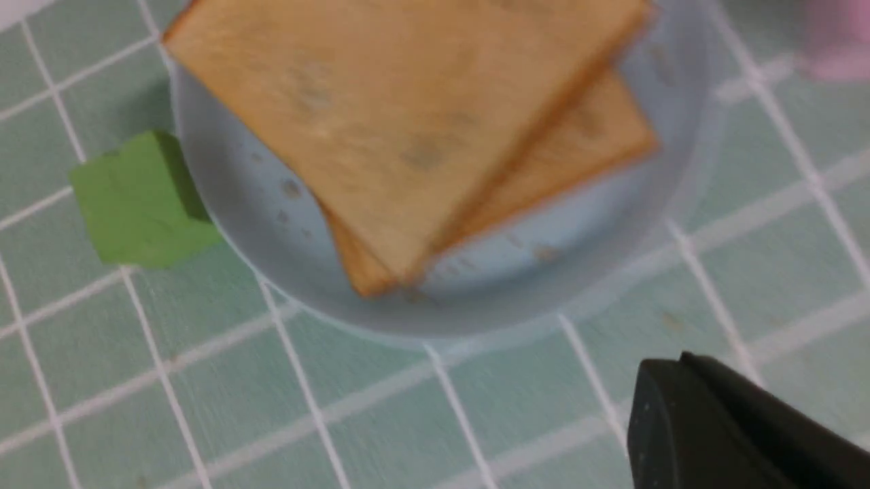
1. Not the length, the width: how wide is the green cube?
4.0cm
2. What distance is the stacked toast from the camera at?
19.8cm
